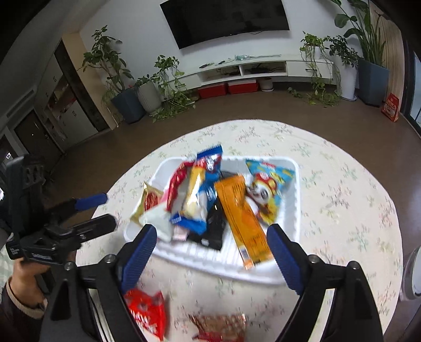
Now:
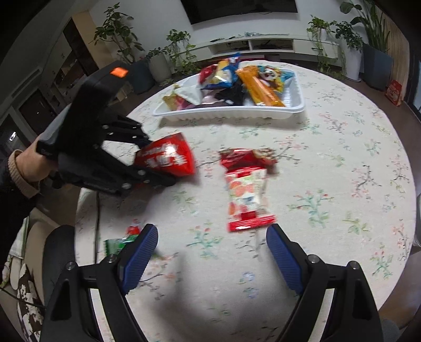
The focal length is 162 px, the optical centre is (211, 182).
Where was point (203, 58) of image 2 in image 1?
[192, 87]
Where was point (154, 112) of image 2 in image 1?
[123, 234]
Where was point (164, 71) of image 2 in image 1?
[153, 100]
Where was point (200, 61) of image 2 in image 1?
[189, 89]
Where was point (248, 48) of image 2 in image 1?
[238, 73]
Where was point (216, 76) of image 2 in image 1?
[184, 209]
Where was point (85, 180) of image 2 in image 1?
moved
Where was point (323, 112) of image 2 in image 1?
[320, 245]
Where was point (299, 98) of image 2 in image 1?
hidden
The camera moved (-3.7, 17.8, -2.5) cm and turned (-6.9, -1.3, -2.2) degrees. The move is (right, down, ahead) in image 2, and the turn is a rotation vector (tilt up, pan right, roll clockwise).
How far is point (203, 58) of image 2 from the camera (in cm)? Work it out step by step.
Same point in image 1: (192, 87)
Lens distortion: too large to triangulate
Depth: about 150.0 cm
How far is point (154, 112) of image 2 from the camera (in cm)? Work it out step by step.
Same point in image 1: (123, 234)
Lens distortion: too large to triangulate
Depth: about 26.1 cm
